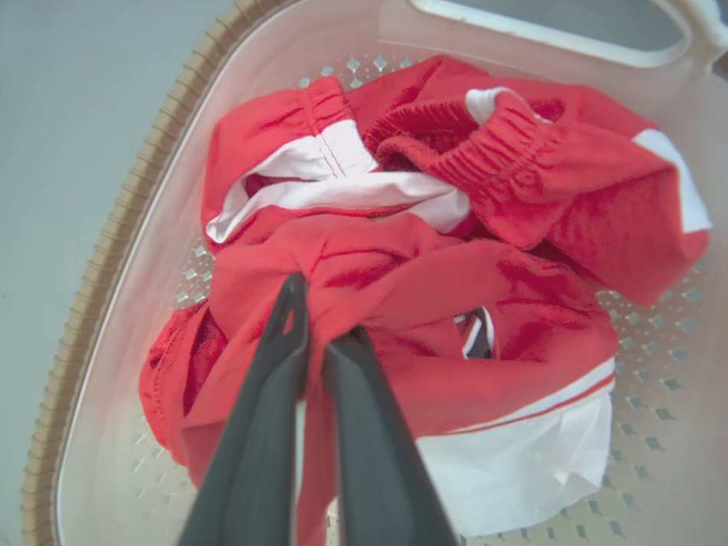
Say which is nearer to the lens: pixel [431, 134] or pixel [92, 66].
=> pixel [431, 134]
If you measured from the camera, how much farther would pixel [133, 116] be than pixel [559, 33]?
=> 16.1 centimeters
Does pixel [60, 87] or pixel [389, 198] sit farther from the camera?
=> pixel [60, 87]
